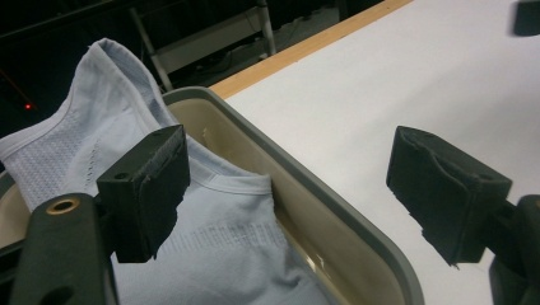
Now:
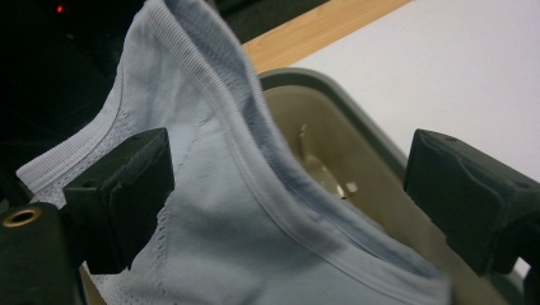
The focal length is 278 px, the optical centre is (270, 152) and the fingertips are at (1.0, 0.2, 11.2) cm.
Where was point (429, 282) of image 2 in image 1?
[255, 177]
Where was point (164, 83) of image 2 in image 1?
[101, 93]
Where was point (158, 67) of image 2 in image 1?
[96, 84]
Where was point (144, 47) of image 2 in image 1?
[88, 72]
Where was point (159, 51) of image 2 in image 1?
[97, 74]
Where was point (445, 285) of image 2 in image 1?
[265, 177]
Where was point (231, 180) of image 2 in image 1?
[137, 136]
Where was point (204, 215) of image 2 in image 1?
[117, 154]
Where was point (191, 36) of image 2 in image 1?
[118, 66]
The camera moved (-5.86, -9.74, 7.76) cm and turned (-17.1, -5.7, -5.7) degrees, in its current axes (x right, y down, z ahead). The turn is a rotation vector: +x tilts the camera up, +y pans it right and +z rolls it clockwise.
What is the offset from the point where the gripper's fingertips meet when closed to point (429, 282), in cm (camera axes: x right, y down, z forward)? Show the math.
Same point in image 1: (255, 177)
Lens distortion: small
With the camera's turn undone = (255, 177) rotated by (17.1, 5.7, 5.7) degrees = (285, 93)
Shift in y = 93 - 282 = -189 px
Pixels from centre = 93 - 152 = -59 px
Depth = (focal length × move down - pixels from centre × move ahead) / shift = (278 × (-9.74) - (-59) × 7.76) / (-189) = (-2707.72 - (-457.84)) / (-189) = -2249.88 / (-189) = 11.9 cm
Right of the camera ≈ 6.9 cm
Down from the camera ≈ 5.7 cm
From the fingertips = (right, down, depth) - fingertips = (6.9, 5.7, 11.9) - (1.0, 0.2, 11.2) = (5.9, 5.5, 0.7) cm
Between the fingers? no
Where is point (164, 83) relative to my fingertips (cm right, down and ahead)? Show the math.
Same point in image 1: (101, 93)
Lens distortion: small
With the camera's turn undone = (101, 93) rotated by (17.1, 5.7, 5.7) degrees = (130, -13)
Shift in y = -13 - 83 = -96 px
Pixels from centre = -13 - 152 = -165 px
Depth = (focal length × move down - pixels from centre × move ahead) / shift = (278 × (-9.74) - (-165) × 7.76) / (-96) = (-2707.72 - (-1280.4)) / (-96) = -1427.32 / (-96) = 14.9 cm
Right of the camera = (x - centre x) × depth / focal length = (164 - 270) × 14.9 / 278 = -5.7 cm
Down from the camera = (y - centre y) × depth / focal length = (83 - 152) × 14.9 / 278 = -3.7 cm
From the fingertips = (right, down, depth) - fingertips = (-5.7, -3.7, 14.9) - (1.0, 0.2, 11.2) = (-6.7, -3.9, 3.7) cm
Between the fingers? no
